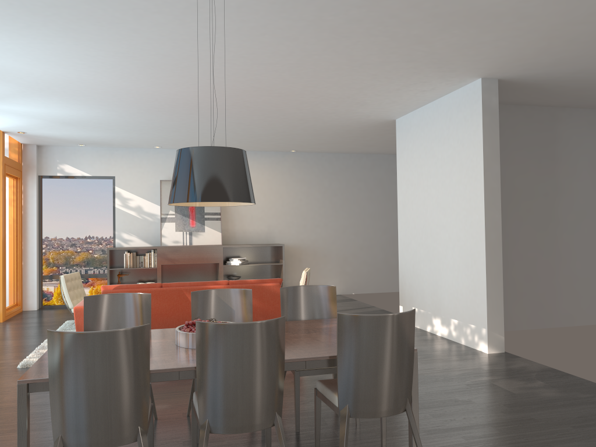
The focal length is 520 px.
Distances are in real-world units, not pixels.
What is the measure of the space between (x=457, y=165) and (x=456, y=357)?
232 centimetres

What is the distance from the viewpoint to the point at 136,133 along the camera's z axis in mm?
8904

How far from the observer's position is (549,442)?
11.2 ft

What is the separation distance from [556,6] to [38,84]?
5.34 m

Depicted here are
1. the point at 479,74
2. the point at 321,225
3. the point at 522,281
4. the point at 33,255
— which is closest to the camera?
the point at 479,74

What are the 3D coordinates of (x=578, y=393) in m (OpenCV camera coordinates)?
(2.39, 1.49, 4.41)

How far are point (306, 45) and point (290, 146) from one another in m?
5.77

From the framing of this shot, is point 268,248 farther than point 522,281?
Yes

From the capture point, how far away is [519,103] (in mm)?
7188

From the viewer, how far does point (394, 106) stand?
7.21 meters

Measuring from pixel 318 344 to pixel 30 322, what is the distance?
6.95 metres

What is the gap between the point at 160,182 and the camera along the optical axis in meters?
10.4

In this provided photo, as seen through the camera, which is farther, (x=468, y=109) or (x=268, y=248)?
(x=268, y=248)

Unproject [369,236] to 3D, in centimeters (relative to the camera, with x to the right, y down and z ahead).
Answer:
(162, 40, 1166)

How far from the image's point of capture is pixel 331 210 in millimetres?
11452

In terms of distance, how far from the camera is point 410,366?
292 cm

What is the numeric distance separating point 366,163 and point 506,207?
15.9ft

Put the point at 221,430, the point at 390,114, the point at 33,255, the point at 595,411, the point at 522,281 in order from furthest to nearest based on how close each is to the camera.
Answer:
the point at 33,255 → the point at 390,114 → the point at 522,281 → the point at 595,411 → the point at 221,430

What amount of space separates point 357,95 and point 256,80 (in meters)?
1.43

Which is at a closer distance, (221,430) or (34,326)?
(221,430)

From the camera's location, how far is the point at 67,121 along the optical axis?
310 inches

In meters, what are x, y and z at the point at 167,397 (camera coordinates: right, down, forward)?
(-1.13, 1.54, 4.46)

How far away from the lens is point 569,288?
7387mm
